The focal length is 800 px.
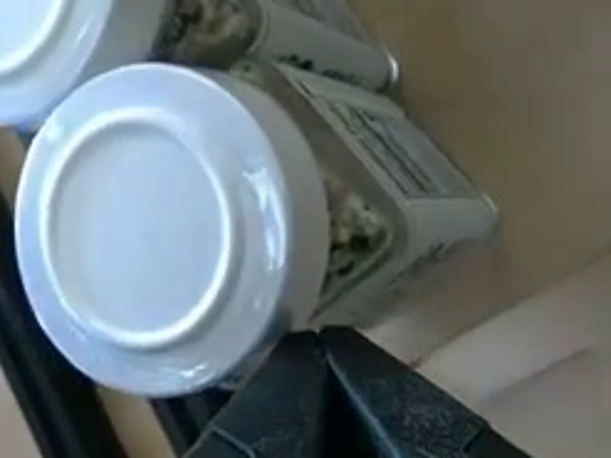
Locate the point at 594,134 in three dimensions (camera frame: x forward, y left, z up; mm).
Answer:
(182, -63, 21)

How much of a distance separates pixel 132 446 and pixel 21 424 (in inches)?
2.20

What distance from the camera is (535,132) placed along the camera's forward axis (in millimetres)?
188

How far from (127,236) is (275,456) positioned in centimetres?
4.9

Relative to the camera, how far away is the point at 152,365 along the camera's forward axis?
0.360 feet

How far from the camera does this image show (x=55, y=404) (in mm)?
284

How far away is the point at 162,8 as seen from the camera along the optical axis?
4.66 inches

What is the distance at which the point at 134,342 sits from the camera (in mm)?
108

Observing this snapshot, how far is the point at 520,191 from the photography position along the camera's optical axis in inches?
7.46

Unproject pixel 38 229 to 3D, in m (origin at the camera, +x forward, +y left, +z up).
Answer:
(0.112, 0.038, 0.000)

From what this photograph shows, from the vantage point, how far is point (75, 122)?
10.8cm

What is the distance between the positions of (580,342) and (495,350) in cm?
2.3

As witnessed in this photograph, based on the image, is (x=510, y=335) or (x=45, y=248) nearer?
(x=45, y=248)

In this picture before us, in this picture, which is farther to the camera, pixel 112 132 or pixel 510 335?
pixel 510 335

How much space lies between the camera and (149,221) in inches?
4.22

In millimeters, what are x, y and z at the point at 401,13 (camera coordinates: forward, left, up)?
(199, -23, 53)

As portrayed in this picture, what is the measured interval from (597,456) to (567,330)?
3.5cm

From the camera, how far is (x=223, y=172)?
10.3 centimetres

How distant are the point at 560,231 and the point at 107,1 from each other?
0.119 metres

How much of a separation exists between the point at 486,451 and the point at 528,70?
133mm
